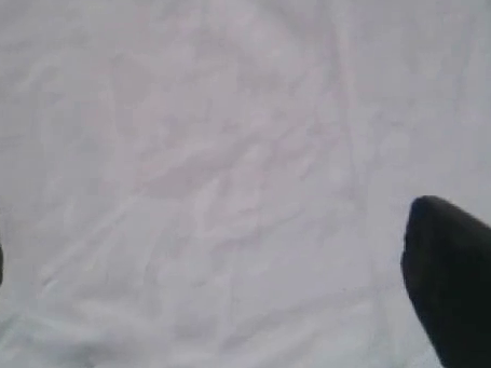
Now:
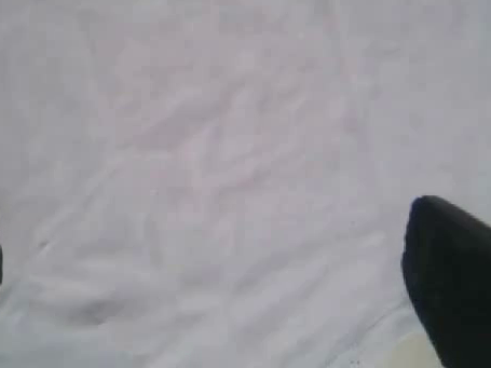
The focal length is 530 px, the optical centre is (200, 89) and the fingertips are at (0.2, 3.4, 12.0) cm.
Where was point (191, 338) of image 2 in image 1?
out of view
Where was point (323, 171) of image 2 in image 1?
[322, 234]
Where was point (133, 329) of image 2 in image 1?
out of view
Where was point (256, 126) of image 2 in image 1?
[262, 183]
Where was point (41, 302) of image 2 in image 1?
[37, 340]
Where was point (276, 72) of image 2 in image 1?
[286, 133]
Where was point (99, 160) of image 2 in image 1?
[111, 203]
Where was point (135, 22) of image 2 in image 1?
[159, 73]
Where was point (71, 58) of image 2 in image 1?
[96, 102]
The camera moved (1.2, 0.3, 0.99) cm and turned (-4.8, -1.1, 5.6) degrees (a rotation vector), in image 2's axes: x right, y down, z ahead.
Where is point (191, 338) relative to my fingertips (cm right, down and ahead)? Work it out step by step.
Match in image 1: out of view, so can't triangulate
Depth by eye ≈ 25.1 cm
Right of the camera = (x − centre x) × depth / focal length = (191 − 200) × 25.1 / 530 = -0.4 cm
Down from the camera = (y − centre y) × depth / focal length = (338 − 89) × 25.1 / 530 = 11.8 cm
From the fingertips = (right, down, depth) − fingertips = (-0.4, 11.8, 25.1) − (0.2, 3.4, 12.0) = (-0.6, 8.4, 13.1) cm
Is that point where the fingertips would close? no
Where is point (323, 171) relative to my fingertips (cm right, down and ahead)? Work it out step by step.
Match in image 1: (322, 234)
Lens distortion: small
Corrected for the turn = (322, 234) rotated by (4.8, 1.1, -5.6) degrees = (342, 175)
Shift in x = 342 − 323 = 19 px
Pixels from centre = 342 − 200 = 142 px
Depth = (focal length × move right − pixels from centre × move ahead) / shift = (530 × 1.2 − 142 × 0.99) / 19 = (636 − 140.58) / 19 = 495.42 / 19 = 26.1 cm
Right of the camera = (x − centre x) × depth / focal length = (323 − 200) × 26.1 / 530 = 6.1 cm
Down from the camera = (y − centre y) × depth / focal length = (171 − 89) × 26.1 / 530 = 4.0 cm
From the fingertips = (right, down, depth) − fingertips = (6.1, 4.0, 26.1) − (0.2, 3.4, 12.0) = (5.9, 0.6, 14.1) cm
Is that point where the fingertips would close? no
